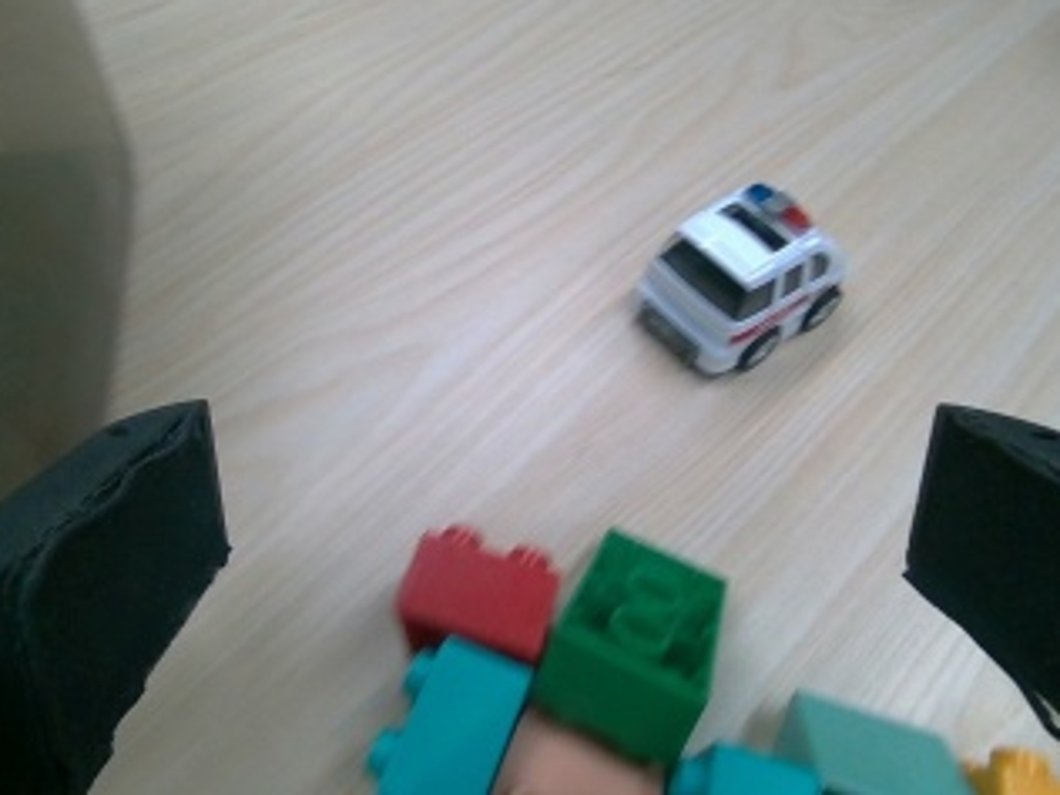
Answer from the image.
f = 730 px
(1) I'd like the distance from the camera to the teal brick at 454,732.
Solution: approx. 0.137 m
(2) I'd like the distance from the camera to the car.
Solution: approx. 0.199 m
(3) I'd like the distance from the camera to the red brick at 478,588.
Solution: approx. 0.152 m
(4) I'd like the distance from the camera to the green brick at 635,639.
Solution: approx. 0.152 m
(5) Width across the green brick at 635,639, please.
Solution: approx. 0.031 m
